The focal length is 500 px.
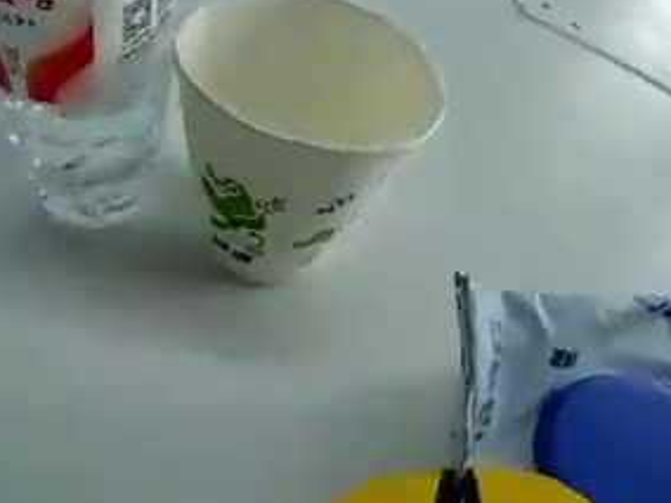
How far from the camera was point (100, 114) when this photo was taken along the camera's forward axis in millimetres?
123

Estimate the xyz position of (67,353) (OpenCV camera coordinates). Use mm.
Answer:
(-90, 32, 145)

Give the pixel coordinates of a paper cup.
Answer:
[303,131]

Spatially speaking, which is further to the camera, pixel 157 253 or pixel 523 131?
pixel 523 131

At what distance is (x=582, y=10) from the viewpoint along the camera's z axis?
0.408 meters

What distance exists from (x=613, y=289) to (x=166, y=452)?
0.211m

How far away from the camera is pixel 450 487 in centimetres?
9.7

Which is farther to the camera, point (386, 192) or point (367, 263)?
point (386, 192)

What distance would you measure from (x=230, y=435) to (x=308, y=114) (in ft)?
0.347

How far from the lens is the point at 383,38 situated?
14.3 centimetres

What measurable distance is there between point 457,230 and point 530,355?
8.3 cm

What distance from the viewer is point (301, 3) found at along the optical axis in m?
0.139

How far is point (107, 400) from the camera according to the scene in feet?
0.464

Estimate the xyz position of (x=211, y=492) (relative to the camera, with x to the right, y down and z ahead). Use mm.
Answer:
(-41, 71, 135)

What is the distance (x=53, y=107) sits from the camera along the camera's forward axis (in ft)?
0.376

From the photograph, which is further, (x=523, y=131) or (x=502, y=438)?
(x=523, y=131)

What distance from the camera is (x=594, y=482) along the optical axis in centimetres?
12.8

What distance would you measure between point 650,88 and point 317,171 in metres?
0.395
